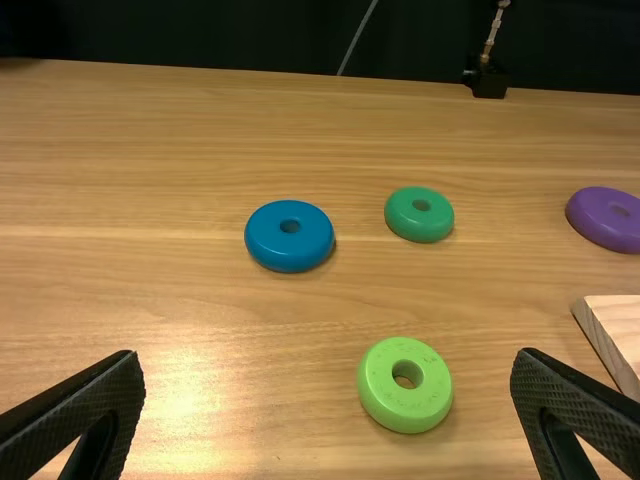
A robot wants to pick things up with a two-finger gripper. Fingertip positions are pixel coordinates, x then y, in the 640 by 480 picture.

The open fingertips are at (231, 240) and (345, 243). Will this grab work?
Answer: Yes

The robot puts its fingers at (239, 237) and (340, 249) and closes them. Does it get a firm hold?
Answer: Yes

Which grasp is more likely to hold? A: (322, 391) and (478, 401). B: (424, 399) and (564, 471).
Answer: A

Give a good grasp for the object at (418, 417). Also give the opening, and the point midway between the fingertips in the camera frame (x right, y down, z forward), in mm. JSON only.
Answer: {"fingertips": [[343, 358], [464, 425]], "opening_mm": 74, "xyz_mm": [43, 85, 219]}

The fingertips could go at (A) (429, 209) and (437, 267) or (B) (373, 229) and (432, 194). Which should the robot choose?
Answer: B

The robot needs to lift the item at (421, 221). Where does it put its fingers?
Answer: [[372, 207], [463, 233]]

